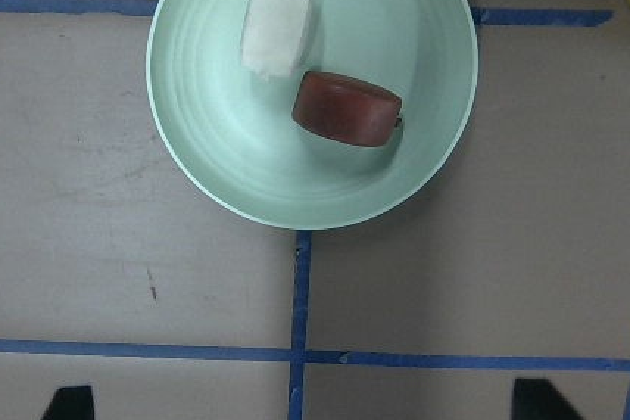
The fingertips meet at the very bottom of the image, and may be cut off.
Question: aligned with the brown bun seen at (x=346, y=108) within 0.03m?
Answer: no

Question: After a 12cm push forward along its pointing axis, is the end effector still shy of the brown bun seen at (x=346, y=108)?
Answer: yes

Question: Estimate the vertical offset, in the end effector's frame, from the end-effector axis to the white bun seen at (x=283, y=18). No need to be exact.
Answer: Shift 11cm up.

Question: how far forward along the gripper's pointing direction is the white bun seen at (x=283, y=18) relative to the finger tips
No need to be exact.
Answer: The white bun seen at (x=283, y=18) is 24cm ahead.

